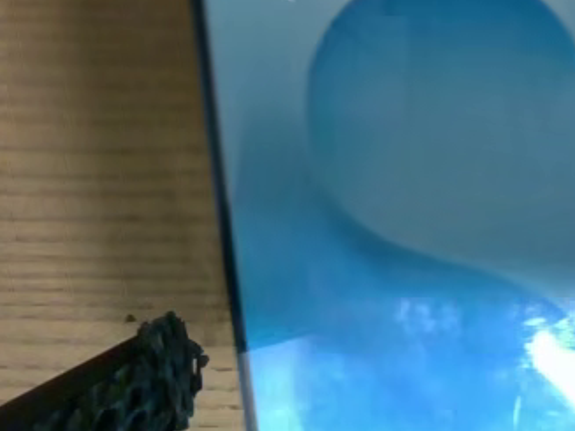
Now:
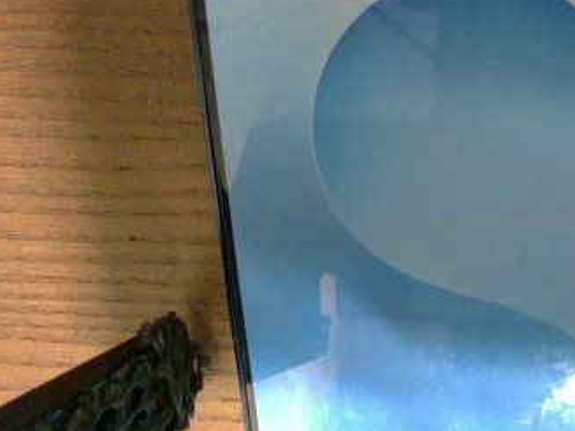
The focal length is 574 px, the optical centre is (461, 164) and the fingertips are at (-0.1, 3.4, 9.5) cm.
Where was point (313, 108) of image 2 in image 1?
[303, 99]
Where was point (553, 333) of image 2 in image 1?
[525, 295]
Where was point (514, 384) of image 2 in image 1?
[491, 342]
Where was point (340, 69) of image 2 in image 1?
[325, 62]
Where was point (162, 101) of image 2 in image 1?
[163, 88]
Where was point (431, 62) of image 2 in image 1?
[408, 53]
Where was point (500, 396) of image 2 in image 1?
[479, 355]
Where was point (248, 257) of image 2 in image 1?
[247, 229]
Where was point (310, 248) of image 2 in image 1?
[305, 229]
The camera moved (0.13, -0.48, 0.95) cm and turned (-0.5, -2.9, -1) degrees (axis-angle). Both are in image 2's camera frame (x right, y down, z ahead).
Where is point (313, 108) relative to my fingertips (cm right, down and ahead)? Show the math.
Match in image 1: (303, 99)
Lens distortion: small
Without the rotation = (303, 99) rotated by (0.5, 2.9, 1) degrees = (335, 92)
Parallax in x = 335 − 313 = 22 px
Pixels from centre = 335 − 461 = -126 px
Depth = (focal length × move right − pixels from centre × move ahead) ÷ parallax = (574 × 0.13 − (-126) × 0.95) ÷ 22 = (74.62 − (-119.7)) ÷ 22 = 194.32 ÷ 22 = 8.8 cm
Right of the camera = (x − centre x) × depth ÷ focal length = (313 − 461) × 8.8 ÷ 574 = -2.3 cm
Down from the camera = (y − centre y) × depth ÷ focal length = (108 − 164) × 8.8 ÷ 574 = -0.9 cm
Offset = (right, down, depth) − fingertips = (-2.3, -0.9, 8.8) − (-0.1, 3.4, 9.5) = (-2.2, -4.3, -0.7) cm
Is that point where the fingertips would close? no
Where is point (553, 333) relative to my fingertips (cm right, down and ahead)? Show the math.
Match in image 1: (525, 295)
Lens distortion: small
Without the rotation = (525, 295) rotated by (0.5, 2.9, 1) degrees = (552, 292)
Parallax in y = 292 − 333 = -41 px
Pixels from centre = 292 − 164 = 128 px
Depth = (focal length × move down − pixels from centre × move ahead) ÷ parallax = (574 × (-0.48) − 128 × 0.95) ÷ (-41) = (-275.52 − 121.6) ÷ (-41) = -397.12 ÷ (-41) = 9.7 cm
Right of the camera = (x − centre x) × depth ÷ focal length = (553 − 461) × 9.7 ÷ 574 = 1.6 cm
Down from the camera = (y − centre y) × depth ÷ focal length = (333 − 164) × 9.7 ÷ 574 = 2.9 cm
Offset = (right, down, depth) − fingertips = (1.6, 2.9, 9.7) − (-0.1, 3.4, 9.5) = (1.7, -0.5, 0.2) cm
Is that point where the fingertips would close? yes
